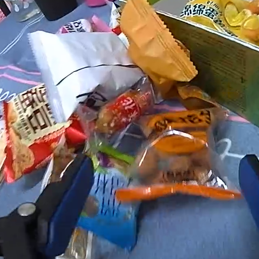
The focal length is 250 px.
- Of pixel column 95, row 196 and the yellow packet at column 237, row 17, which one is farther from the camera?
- The yellow packet at column 237, row 17
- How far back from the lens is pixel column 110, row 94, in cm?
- 17.2 centimeters
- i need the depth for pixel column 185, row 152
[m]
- 0.132 meters
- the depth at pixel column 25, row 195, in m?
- 0.195 meters
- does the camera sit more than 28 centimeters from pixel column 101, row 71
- No
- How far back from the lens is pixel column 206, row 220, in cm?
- 14.1 centimeters
